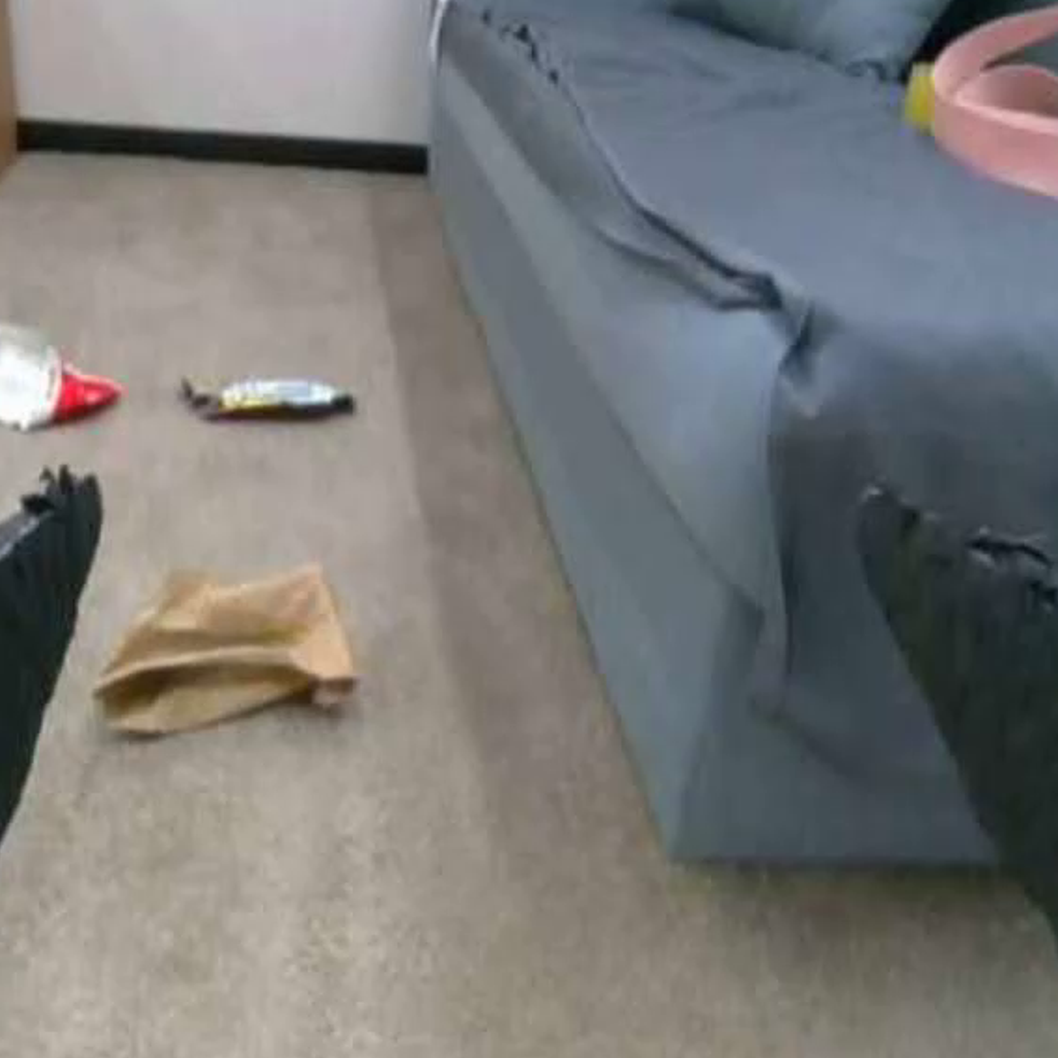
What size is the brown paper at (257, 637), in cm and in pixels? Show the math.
True span ≈ 17.0 cm
Opposite edges: (109, 664), (341, 622)
Span in pixels = sqrt((341 - 109)^2 + (664 - 622)^2) = 236 px
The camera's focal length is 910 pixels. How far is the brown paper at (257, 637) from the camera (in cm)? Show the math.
Depth = focal length * true span / span in pixels = 910 * 17.0 / 236 = 65.6 cm
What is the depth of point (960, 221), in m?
0.611
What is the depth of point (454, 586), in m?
0.846
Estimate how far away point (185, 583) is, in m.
0.668
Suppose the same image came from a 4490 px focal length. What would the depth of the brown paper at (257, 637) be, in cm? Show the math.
Depth = focal length * true span / span in pixels = 4490 * 17.0 / 236 = 323.4 cm
